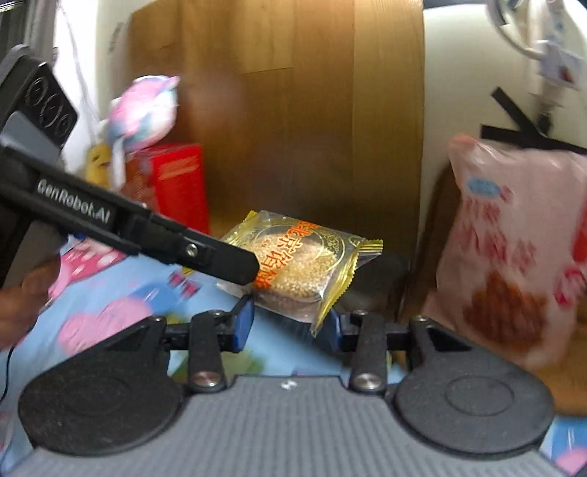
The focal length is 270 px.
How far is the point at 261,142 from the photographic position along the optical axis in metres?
0.387

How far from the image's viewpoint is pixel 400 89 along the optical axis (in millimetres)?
252

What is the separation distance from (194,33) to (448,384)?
0.542 m

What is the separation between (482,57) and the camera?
199mm

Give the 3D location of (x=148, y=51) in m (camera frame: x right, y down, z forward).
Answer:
(-0.298, -0.397, 0.429)

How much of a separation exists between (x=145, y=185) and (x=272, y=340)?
0.991 ft

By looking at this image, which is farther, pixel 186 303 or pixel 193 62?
pixel 193 62

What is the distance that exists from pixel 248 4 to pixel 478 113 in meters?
0.352

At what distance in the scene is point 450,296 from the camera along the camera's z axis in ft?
0.895

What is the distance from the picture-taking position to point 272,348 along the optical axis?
275 mm

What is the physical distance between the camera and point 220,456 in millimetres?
35

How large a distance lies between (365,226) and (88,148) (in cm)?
80.9

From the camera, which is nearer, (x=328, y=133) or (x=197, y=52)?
(x=328, y=133)

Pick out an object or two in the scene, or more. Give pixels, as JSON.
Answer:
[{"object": "sesame cake packet", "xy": [301, 262]}]

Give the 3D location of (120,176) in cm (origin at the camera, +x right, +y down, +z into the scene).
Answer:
(-27.8, -10.1, 38.6)

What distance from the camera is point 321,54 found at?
283 millimetres

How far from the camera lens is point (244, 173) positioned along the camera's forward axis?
43.2 centimetres
